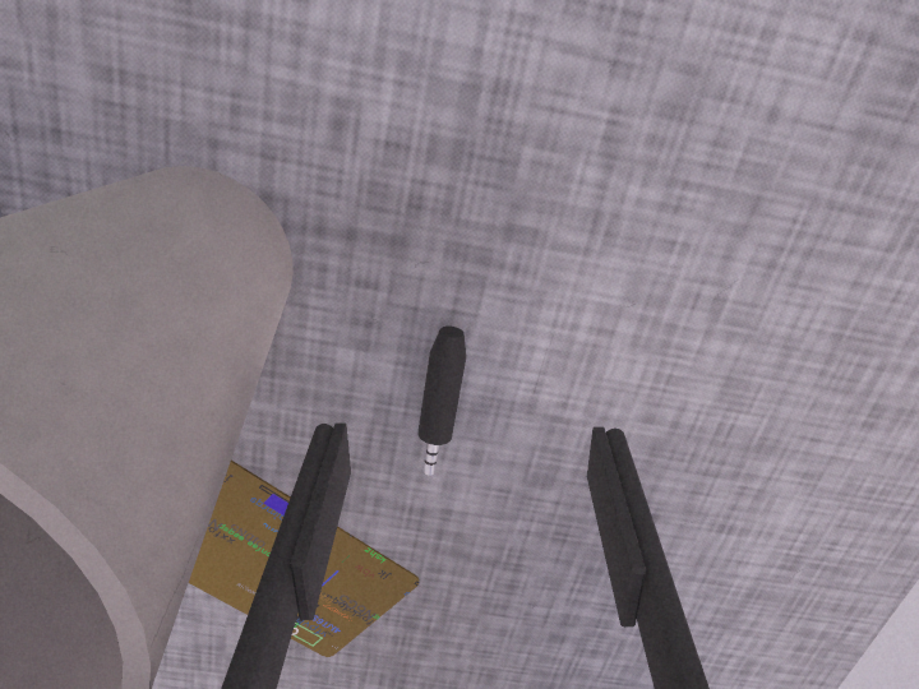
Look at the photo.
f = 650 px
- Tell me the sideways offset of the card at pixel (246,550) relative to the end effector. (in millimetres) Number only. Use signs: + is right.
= -73
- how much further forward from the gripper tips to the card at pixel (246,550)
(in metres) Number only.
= 0.054
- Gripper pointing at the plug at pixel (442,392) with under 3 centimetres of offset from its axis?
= yes
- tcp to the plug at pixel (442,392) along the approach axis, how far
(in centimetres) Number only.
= 4.7
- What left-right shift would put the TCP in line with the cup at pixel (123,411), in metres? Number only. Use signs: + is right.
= -0.040
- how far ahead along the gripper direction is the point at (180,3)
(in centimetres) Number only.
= 5.7
